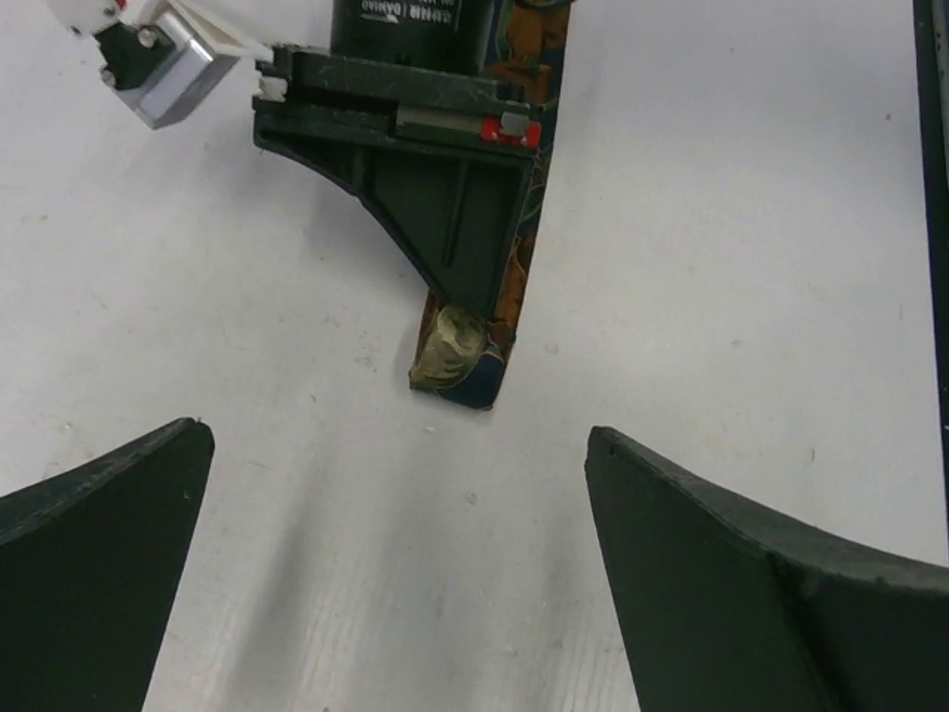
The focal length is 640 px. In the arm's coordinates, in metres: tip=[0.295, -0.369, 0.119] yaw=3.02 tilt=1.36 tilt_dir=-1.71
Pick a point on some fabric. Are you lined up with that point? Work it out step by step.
Fabric: pixel (464, 341)
Where the gripper would land if it went straight down: (385, 539)
Offset right in the picture: about 0.029 m
Offset up in the picture: about 0.071 m
Picture right, in the arm's axes = (cos(yaw), sin(yaw)) = (cos(3.02), sin(3.02)) = (-0.993, 0.121)
Picture up, in the arm's axes = (-sin(yaw), cos(yaw)) = (-0.121, -0.993)
Move = offset right * picture right + offset up * picture up = 0.029 * (-0.993, 0.121) + 0.071 * (-0.121, -0.993) = (-0.037, -0.067) m
Target = tip + move = (0.295, -0.369) + (-0.037, -0.067) = (0.258, -0.436) m
Distance to move = sqrt((-0.037)^2 + (-0.067)^2) = 0.077 m
Lined up (within 0.02 m)? 0.077 >= 0.02, so no
